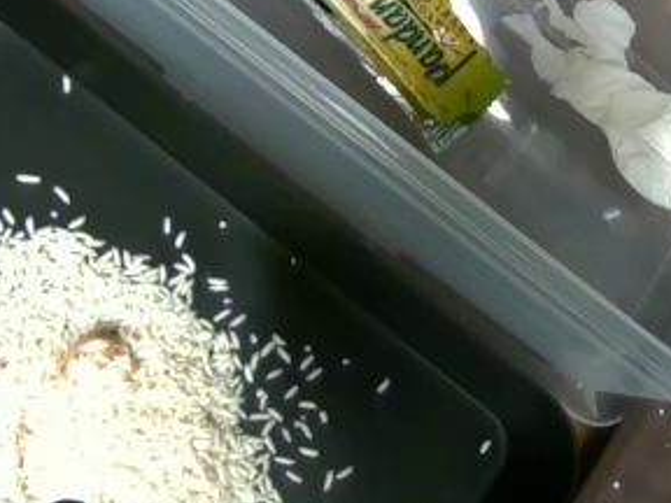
Query: Can you tell how far the spot at pixel (632, 329) is from the camera?
Result: 0.189 metres
Query: The spot at pixel (436, 231) is how far from the camera?
Result: 0.211 metres
Query: I want to know how far the spot at pixel (669, 24) is from the spot at pixel (632, 329).
Result: 0.130 metres
Query: Need depth of the spot at pixel (359, 345) from the camera.
Result: 0.280 metres
Query: the depth at the spot at pixel (525, 413)?
Result: 0.272 metres
Query: Measure the spot at pixel (359, 345) to the spot at pixel (637, 292), straight line.
Result: 0.116 metres
